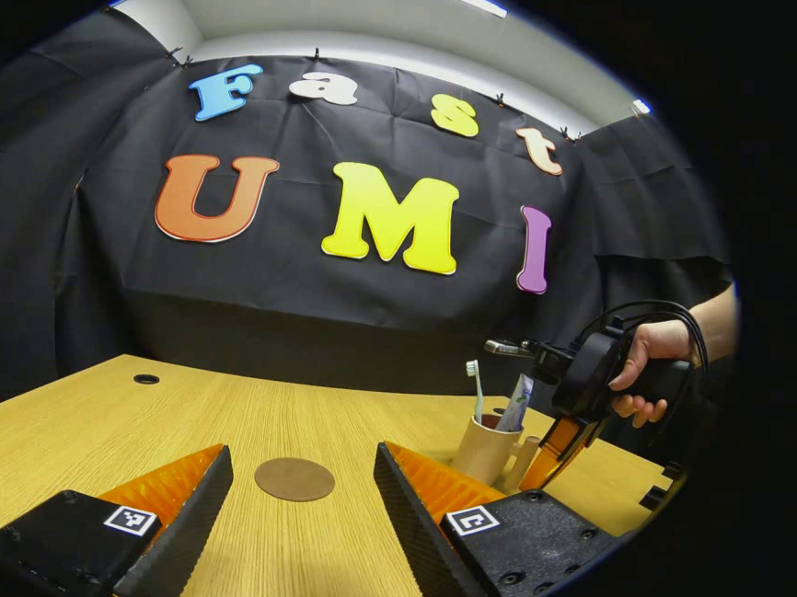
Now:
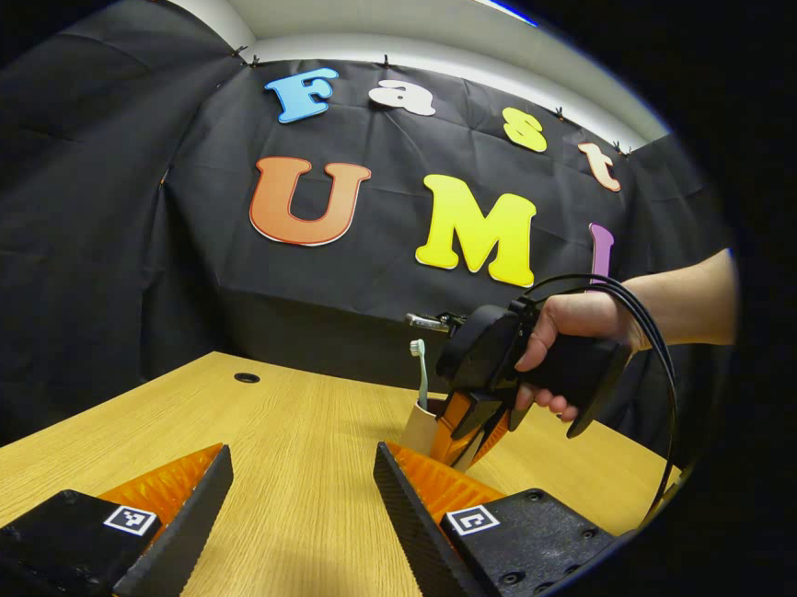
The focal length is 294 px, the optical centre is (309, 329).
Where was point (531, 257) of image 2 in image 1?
[452, 242]
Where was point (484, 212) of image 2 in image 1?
[399, 198]
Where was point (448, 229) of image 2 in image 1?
[358, 217]
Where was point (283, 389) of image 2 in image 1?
[181, 390]
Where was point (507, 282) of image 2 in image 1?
[425, 270]
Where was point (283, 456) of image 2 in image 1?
[151, 457]
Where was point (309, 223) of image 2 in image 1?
[212, 219]
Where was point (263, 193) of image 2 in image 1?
[169, 192]
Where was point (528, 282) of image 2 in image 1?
[450, 269]
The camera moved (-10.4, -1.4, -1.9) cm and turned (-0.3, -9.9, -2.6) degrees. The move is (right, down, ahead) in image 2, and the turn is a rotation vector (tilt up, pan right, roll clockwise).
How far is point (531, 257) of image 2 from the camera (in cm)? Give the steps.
Match in image 1: (452, 242)
Lens distortion: too large to triangulate
Depth ≈ 59.3 cm
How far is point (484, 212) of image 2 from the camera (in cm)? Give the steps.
Match in image 1: (399, 198)
Lens distortion: too large to triangulate
Depth ≈ 60.7 cm
